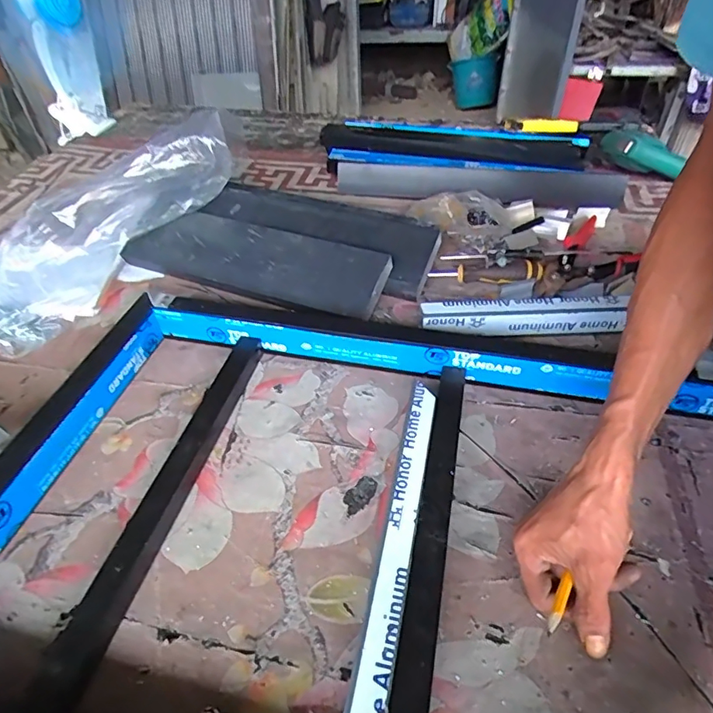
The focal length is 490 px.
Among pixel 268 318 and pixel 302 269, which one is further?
pixel 302 269

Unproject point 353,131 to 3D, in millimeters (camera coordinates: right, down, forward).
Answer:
(-7, -429, 944)

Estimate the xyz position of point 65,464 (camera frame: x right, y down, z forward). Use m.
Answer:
(-0.280, 0.104, 0.464)

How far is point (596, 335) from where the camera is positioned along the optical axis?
0.58 meters

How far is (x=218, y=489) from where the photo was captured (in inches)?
17.67

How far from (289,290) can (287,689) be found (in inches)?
16.74

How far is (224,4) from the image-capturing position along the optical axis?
206.6cm

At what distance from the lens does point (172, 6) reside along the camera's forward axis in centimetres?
206.4

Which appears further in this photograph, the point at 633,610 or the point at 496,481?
the point at 496,481

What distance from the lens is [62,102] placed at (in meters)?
1.01

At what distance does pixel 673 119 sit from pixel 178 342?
2.53 metres

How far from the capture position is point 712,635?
1.167 feet

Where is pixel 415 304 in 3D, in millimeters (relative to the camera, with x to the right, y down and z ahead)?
(76, -68, 643)

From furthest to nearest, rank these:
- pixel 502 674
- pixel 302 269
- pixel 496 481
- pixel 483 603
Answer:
1. pixel 302 269
2. pixel 496 481
3. pixel 483 603
4. pixel 502 674

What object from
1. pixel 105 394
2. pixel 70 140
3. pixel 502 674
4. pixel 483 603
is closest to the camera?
pixel 502 674

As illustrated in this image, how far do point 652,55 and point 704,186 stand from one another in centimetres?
242.9

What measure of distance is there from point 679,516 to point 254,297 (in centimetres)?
50.0

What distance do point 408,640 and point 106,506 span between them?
0.29 meters

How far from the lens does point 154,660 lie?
1.142 feet

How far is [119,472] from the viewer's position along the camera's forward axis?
46.4 cm

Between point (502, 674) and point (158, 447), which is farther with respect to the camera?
point (158, 447)

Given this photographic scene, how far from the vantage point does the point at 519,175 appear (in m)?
0.82

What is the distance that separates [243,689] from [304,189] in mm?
748
